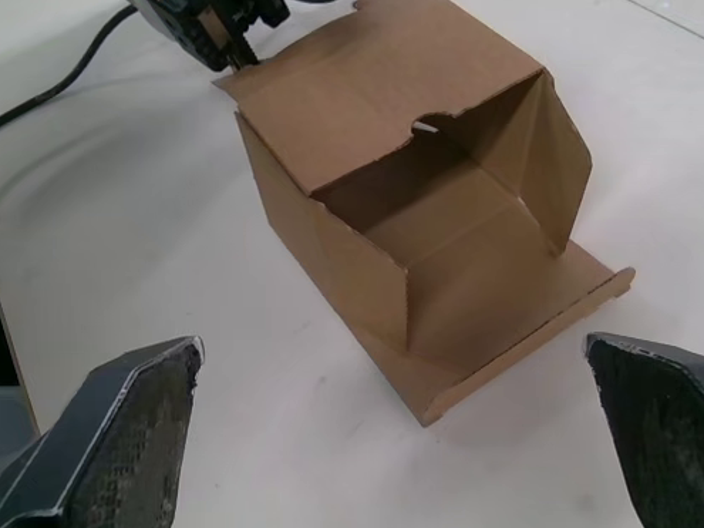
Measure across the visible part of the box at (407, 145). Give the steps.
Actual span ~ 16.3 cm
Edges: (326, 26), (542, 343)
Span in the image = sqrt((542 - 326)**2 + (343 - 26)**2) = 384 px
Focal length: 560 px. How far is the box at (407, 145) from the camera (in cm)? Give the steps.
Depth = focal length * actual span / span in the image = 560 * 16.3 / 384 = 23.8 cm
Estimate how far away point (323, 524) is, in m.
0.206
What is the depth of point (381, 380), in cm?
23.5
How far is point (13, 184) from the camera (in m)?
0.340
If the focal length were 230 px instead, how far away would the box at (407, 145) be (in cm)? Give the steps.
Depth = focal length * actual span / span in the image = 230 * 16.3 / 384 = 9.8 cm
